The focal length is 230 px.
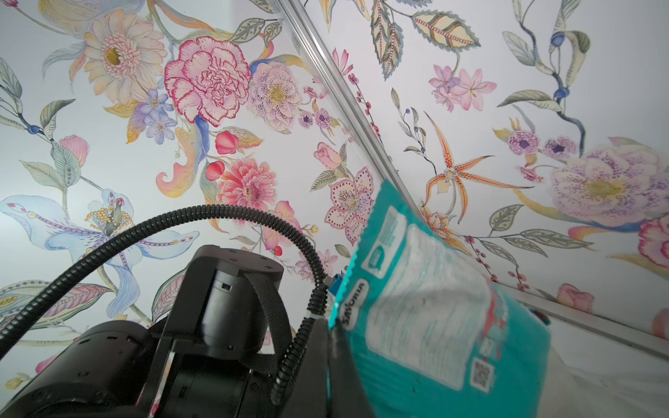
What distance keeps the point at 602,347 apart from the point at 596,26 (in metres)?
0.419

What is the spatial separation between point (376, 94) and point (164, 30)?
1.364 ft

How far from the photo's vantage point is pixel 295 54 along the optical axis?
52.3 cm

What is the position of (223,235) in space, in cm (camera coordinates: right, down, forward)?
(-20.9, 7.2, 47.7)

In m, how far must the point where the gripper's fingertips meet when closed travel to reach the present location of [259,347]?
0.110

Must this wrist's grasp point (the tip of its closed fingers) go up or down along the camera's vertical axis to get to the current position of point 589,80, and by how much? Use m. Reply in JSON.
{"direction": "up", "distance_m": 0.169}

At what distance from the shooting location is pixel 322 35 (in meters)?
0.504

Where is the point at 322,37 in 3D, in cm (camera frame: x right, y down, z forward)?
(-0.7, -32.6, 50.8)

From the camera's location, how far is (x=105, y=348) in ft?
0.509

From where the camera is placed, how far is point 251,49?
1.600 feet

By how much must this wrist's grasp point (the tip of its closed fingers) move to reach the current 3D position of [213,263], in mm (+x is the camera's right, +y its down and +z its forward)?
(-77, -8, 68)

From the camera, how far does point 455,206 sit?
0.514 m

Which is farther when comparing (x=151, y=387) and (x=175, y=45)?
(x=175, y=45)

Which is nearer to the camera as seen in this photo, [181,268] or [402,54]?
[402,54]

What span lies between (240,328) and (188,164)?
38.5 cm

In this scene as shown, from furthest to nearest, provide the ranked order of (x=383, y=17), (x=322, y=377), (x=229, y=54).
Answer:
(x=229, y=54)
(x=383, y=17)
(x=322, y=377)

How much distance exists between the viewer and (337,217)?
1.877ft

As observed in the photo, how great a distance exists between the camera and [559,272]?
0.415m

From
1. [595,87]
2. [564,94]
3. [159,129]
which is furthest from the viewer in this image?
[159,129]

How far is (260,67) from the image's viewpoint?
49.5 centimetres

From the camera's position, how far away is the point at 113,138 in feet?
1.335

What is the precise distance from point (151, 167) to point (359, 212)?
17.49 inches

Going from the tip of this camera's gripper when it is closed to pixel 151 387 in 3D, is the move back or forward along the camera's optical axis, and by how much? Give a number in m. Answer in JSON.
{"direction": "forward", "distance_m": 0.047}

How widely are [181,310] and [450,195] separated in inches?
20.22

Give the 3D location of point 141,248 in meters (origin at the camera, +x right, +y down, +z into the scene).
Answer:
(-0.335, 0.086, 0.427)

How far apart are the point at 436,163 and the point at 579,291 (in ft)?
1.031
